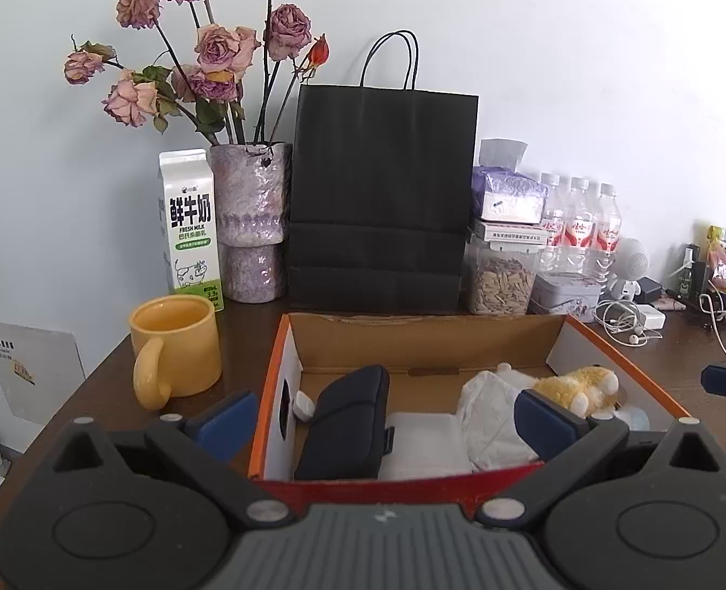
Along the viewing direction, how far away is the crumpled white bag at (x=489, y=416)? 31.6 centimetres.
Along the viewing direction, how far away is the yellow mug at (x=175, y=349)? 35.5 centimetres.
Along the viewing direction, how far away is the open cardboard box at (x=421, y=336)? 43.2 centimetres.
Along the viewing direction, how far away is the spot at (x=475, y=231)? 55.2 centimetres.
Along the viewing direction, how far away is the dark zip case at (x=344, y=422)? 29.5 centimetres.
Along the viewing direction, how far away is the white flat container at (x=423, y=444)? 27.8 centimetres.
